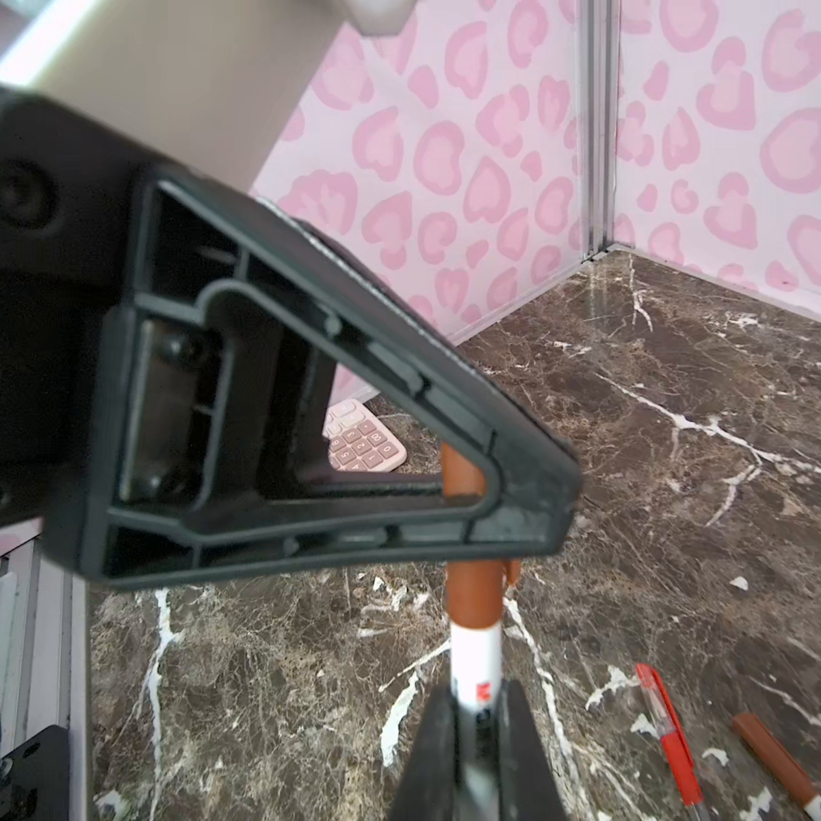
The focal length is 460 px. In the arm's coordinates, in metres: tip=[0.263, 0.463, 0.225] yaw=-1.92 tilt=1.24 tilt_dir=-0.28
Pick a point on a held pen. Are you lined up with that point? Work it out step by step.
Held pen: pixel (476, 658)
Spot straight below the gripper: (465, 674)
Error right in the picture ≈ 0.004 m
Error up in the picture ≈ -0.001 m
Picture right, in the arm's axes = (cos(yaw), sin(yaw)) = (cos(-1.92), sin(-1.92)) = (-0.342, -0.940)
Picture up, in the arm's axes = (-sin(yaw), cos(yaw)) = (0.940, -0.342)
Move = error right × picture right + error up × picture up = 0.004 × (-0.342, -0.940) + (-0.001) × (0.940, -0.342) = (-0.002, -0.003) m
Goal = tip + move = (0.263, 0.463) + (-0.002, -0.003) = (0.261, 0.460) m
Length of the move = √((-0.002)² + (-0.003)²) = 0.004 m
Lined up (within 0.02 m)? 0.004 < 0.02, so yes
